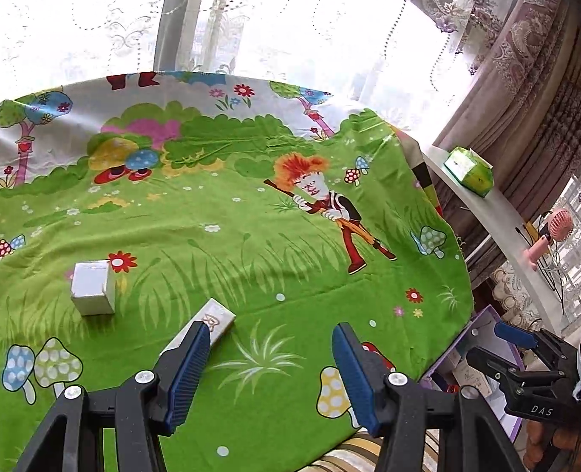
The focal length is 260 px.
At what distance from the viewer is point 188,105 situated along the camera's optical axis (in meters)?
0.427

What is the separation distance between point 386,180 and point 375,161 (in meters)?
0.044

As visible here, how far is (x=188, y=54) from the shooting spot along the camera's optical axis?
419 mm

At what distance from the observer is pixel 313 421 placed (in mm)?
204

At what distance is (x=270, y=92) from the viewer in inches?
20.70

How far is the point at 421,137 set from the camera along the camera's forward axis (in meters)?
0.834

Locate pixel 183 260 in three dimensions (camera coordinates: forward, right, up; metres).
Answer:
(0.283, -0.123, -0.027)

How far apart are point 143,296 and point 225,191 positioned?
20.9 centimetres

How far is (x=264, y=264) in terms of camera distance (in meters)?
0.312

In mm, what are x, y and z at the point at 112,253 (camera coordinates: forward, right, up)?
(255, -207, -17)

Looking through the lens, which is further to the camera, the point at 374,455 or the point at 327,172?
the point at 327,172

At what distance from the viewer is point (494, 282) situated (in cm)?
135.3

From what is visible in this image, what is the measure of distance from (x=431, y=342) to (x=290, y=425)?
231 millimetres

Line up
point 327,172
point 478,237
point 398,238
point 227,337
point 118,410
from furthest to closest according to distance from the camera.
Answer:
point 478,237
point 327,172
point 398,238
point 227,337
point 118,410

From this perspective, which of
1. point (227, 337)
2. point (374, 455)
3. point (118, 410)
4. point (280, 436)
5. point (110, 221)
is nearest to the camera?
point (118, 410)

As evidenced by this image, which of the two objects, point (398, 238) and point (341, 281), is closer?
point (341, 281)

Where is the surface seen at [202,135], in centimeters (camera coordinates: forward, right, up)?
(43.3, -15.5, 18.4)

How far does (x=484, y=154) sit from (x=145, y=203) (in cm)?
128.5

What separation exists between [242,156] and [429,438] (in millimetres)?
487

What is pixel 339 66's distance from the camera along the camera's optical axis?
0.570 metres

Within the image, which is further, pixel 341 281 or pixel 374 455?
pixel 341 281

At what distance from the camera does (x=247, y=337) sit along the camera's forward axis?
0.805ft

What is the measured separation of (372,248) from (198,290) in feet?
0.908
